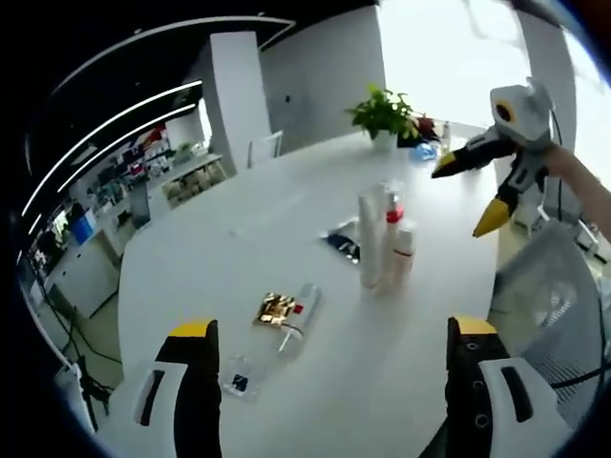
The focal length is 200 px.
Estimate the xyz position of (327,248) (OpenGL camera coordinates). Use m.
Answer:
(0.006, -0.029, -0.421)

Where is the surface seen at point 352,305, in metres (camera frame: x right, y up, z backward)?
(0.043, -0.112, -0.303)

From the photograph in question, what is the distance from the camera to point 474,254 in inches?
13.25

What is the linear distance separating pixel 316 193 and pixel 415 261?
40.4 centimetres

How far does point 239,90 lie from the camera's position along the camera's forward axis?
75.56 inches

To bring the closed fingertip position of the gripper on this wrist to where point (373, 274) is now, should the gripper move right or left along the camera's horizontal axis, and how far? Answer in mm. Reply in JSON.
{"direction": "right", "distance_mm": 69}

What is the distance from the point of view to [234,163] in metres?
2.375

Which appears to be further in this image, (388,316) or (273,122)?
(273,122)

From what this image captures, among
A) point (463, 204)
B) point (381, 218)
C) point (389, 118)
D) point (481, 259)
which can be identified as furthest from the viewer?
point (389, 118)

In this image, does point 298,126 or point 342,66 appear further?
point 298,126

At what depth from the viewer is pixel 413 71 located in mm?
1506

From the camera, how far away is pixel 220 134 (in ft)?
7.184

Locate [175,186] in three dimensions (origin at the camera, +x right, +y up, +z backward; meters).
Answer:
(-3.118, 1.001, -3.262)

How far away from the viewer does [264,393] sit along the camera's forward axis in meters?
0.198

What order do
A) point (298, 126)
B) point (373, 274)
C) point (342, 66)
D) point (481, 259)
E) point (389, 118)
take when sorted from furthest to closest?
point (298, 126), point (342, 66), point (389, 118), point (481, 259), point (373, 274)

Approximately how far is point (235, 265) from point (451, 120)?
7.719 ft

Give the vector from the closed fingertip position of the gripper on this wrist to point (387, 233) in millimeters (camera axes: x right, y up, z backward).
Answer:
(85, 52, -137)

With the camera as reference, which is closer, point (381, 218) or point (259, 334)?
point (381, 218)

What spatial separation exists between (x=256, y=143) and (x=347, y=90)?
5.806 feet

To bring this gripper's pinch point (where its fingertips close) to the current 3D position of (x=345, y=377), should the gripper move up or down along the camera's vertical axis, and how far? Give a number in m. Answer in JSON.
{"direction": "down", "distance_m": 0.132}

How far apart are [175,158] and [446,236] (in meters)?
4.396

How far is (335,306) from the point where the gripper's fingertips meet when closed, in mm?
193

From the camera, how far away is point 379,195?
22.5 cm

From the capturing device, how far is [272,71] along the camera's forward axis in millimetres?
2352

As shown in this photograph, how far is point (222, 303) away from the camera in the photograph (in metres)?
0.331

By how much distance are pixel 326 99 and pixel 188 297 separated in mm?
2785

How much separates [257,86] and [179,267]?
268.5 cm
